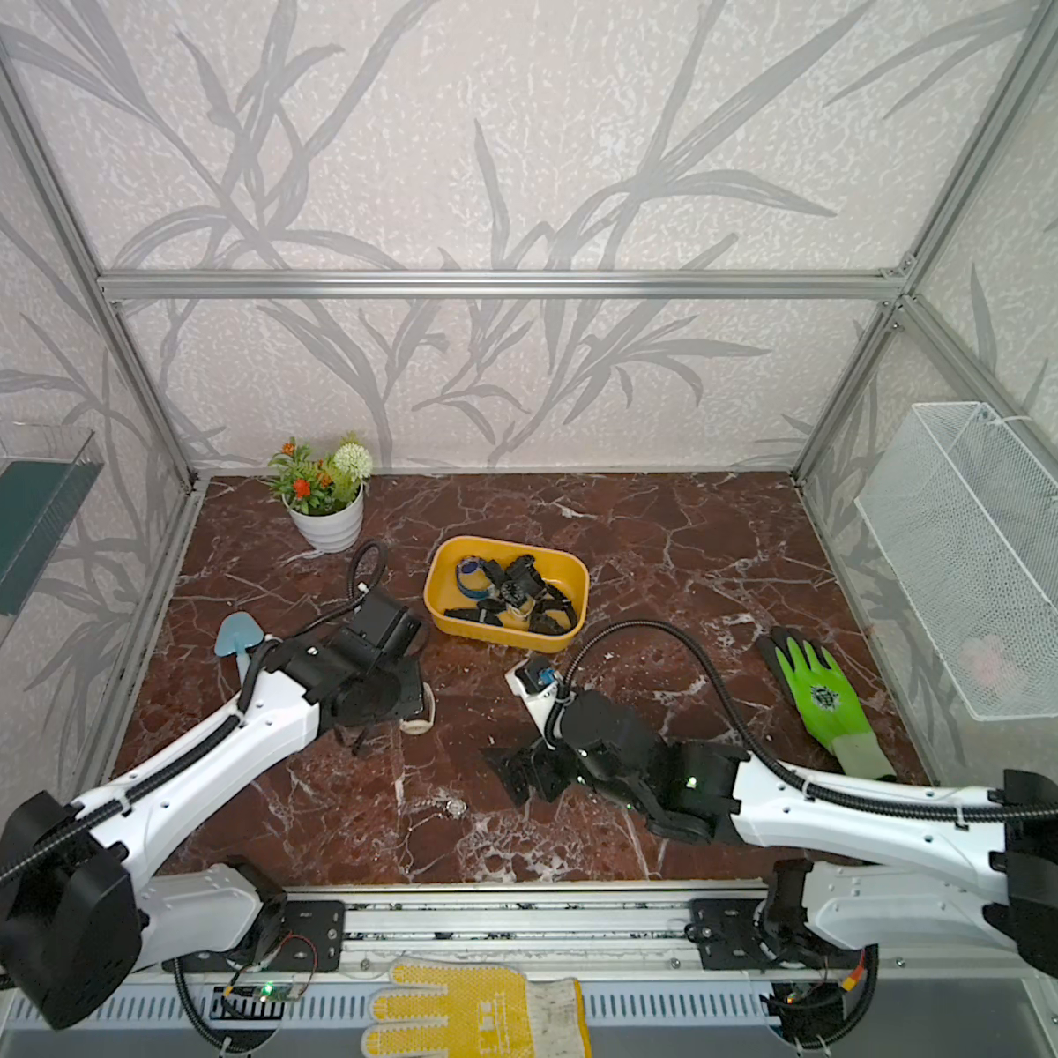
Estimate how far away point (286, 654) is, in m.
0.578
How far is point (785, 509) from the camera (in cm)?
118.4
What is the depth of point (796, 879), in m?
0.665
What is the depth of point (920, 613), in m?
0.800
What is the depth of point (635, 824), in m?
0.832
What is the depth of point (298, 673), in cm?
57.6
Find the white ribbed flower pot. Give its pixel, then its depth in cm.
(337, 530), 106.4 cm
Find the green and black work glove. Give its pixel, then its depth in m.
(823, 696), 0.923 m
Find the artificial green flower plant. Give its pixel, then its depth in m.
(312, 485), 1.004 m
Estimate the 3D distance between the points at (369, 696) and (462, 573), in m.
0.474
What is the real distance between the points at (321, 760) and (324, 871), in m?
0.139
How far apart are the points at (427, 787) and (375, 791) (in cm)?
6.9
